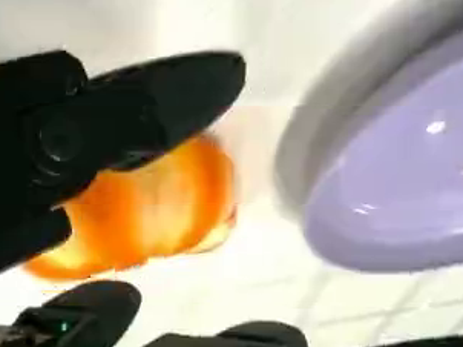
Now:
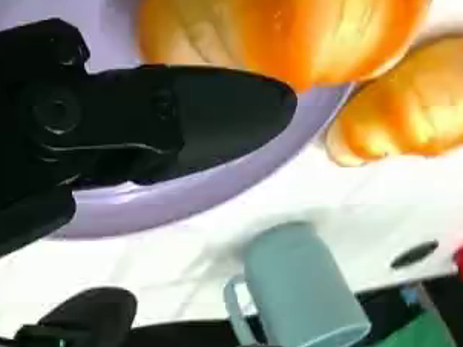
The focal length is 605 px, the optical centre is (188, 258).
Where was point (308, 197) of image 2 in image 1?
out of view
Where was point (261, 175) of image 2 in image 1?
out of view
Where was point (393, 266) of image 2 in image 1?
out of view
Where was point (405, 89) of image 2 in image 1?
out of view
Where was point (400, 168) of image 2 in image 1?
out of view
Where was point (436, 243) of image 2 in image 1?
out of view
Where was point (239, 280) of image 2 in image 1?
out of view
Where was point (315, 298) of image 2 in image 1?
out of view
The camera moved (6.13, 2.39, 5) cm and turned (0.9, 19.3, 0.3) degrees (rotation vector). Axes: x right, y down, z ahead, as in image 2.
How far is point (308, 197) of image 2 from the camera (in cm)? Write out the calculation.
Match in image 1: out of view, so can't triangulate
Estimated depth: about 44.8 cm
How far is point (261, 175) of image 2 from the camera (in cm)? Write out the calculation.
Match in image 1: out of view, so can't triangulate
Estimated depth: about 33.8 cm
